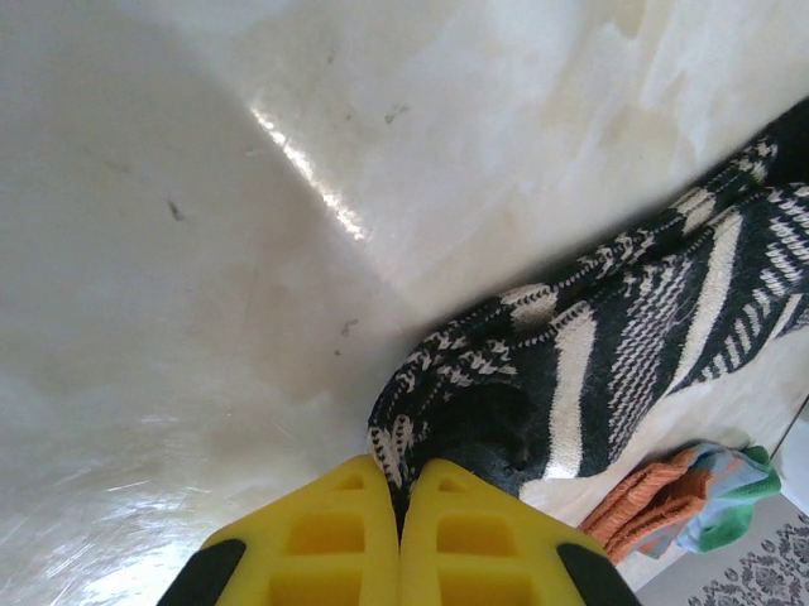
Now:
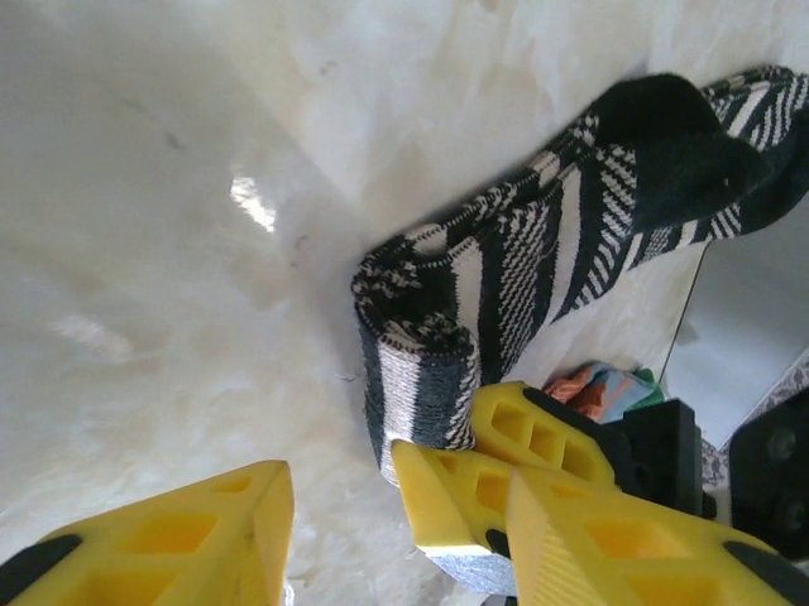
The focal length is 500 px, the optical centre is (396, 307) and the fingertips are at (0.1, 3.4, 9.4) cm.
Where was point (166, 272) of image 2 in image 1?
[170, 365]
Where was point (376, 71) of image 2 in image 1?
[462, 116]
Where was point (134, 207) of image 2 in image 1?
[125, 292]
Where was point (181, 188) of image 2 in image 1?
[188, 267]
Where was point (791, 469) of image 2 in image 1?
out of view
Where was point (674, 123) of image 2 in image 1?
out of view
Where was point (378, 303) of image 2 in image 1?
[439, 394]
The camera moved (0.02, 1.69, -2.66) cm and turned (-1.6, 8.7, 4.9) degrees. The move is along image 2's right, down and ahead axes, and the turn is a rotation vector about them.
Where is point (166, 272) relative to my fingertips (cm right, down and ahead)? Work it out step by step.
Same point in image 1: (170, 365)
Lens distortion: small
Without the rotation = (170, 365) rotated by (1.6, -8.7, -4.9) degrees = (78, 379)
Parallax in y = 379 - 272 = 107 px
Pixels from centre = 379 - 307 = 72 px
Depth = (focal length * move down - pixels from centre * move ahead) / parallax = (500 * 1.69 - 72 * (-2.66)) / 107 = (845 - (-191.52)) / 107 = 1036.52 / 107 = 9.7 cm
Right of the camera = (x - centre x) * depth / focal length = (166 - 396) * 9.7 / 500 = -4.5 cm
Down from the camera = (y - centre y) * depth / focal length = (272 - 307) * 9.7 / 500 = -0.7 cm
From the fingertips = (right, down, depth) - fingertips = (-4.5, -0.7, 9.7) - (0.1, 3.4, 9.4) = (-4.6, -4.1, 0.3) cm
Between the fingers? no
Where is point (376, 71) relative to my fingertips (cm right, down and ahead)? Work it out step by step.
Same point in image 1: (462, 116)
Lens distortion: small
Without the rotation = (462, 116) rotated by (1.6, -8.7, -4.9) degrees = (369, 99)
Parallax in y = 99 - 71 = 28 px
Pixels from centre = 99 - 307 = -208 px
Depth = (focal length * move down - pixels from centre * move ahead) / parallax = (500 * 1.69 - (-208) * (-2.66)) / 28 = (845 - 553.28) / 28 = 291.72 / 28 = 10.4 cm
Right of the camera = (x - centre x) * depth / focal length = (376 - 396) * 10.4 / 500 = -0.4 cm
Down from the camera = (y - centre y) * depth / focal length = (71 - 307) * 10.4 / 500 = -4.9 cm
From the fingertips = (right, down, depth) - fingertips = (-0.4, -4.9, 10.4) - (0.1, 3.4, 9.4) = (-0.5, -8.3, 1.0) cm
Between the fingers? no
